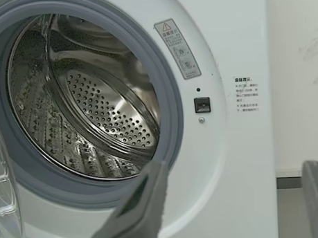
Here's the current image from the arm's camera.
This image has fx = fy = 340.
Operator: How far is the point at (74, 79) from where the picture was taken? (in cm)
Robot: It's roughly 95.0 centimeters from the lens.
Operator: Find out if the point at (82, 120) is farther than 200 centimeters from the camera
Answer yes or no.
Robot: No
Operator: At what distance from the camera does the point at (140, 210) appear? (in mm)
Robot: 91 millimeters, roughly.
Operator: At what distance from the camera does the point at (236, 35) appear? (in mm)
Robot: The point at (236, 35) sits about 427 millimeters away.
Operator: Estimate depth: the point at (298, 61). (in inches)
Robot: The camera is 37.6 inches from the point at (298, 61).
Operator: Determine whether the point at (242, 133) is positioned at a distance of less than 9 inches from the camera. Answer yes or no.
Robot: No
